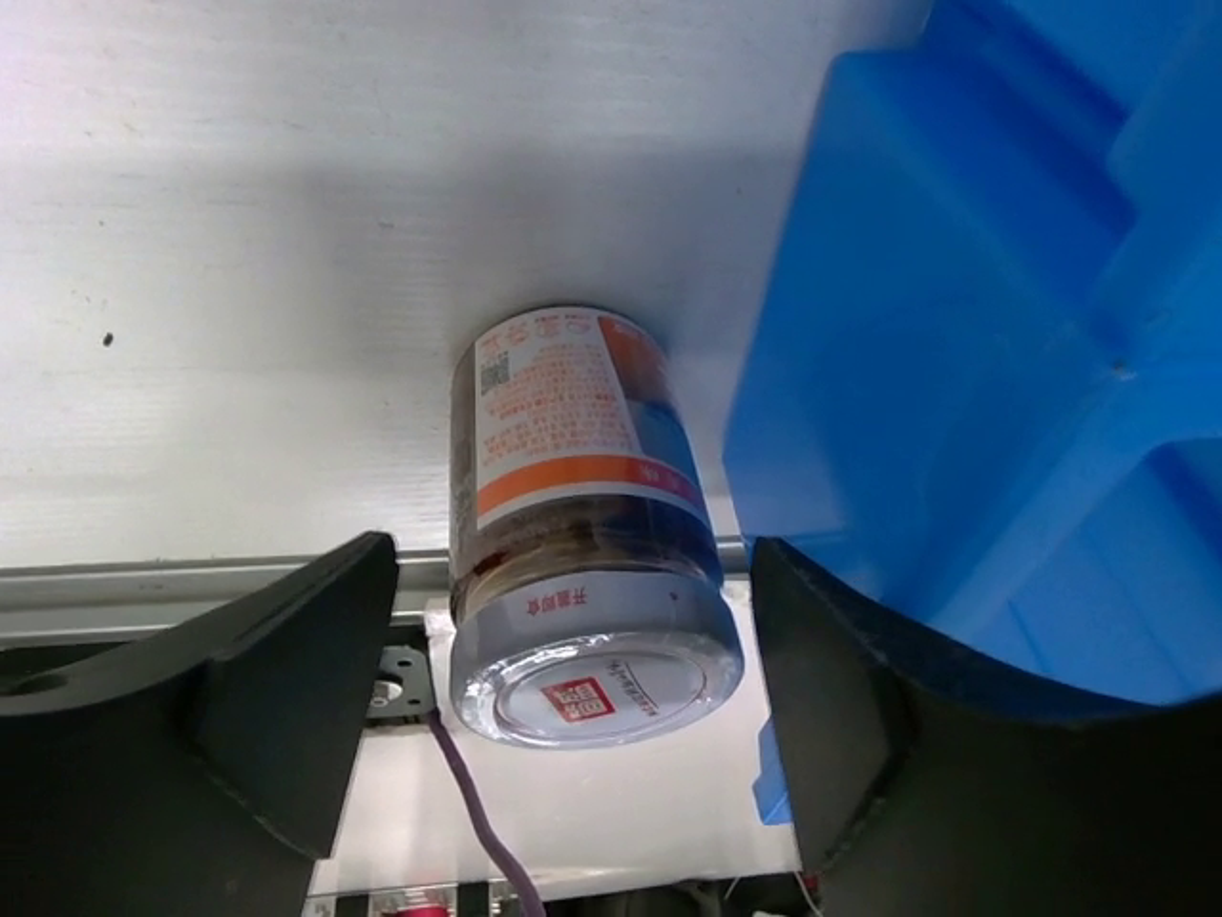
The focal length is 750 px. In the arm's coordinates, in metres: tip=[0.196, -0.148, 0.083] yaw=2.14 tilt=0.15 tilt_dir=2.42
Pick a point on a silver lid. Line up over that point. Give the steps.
Silver lid: pixel (600, 658)
Spot straight below the gripper: (569, 550)
Offset right in the image ≈ 0.003 m
Offset up in the image ≈ -0.002 m
Image right, in the arm's axes = (cos(yaw), sin(yaw)) = (cos(2.14), sin(2.14)) = (-0.539, 0.842)
Image up, in the arm's axes = (-sin(yaw), cos(yaw)) = (-0.842, -0.539)
Move = offset right × image right + offset up × image up = 0.003 × (-0.539, 0.842) + (-0.002) × (-0.842, -0.539) = (0.000, 0.004) m
Goal = tip + move = (0.196, -0.148) + (0.000, 0.004) = (0.196, -0.144) m
Length of the move = √(0.000² + 0.004²) = 0.004 m
Lined up before the move (within 0.02 m)? 0.004 < 0.02, so yes
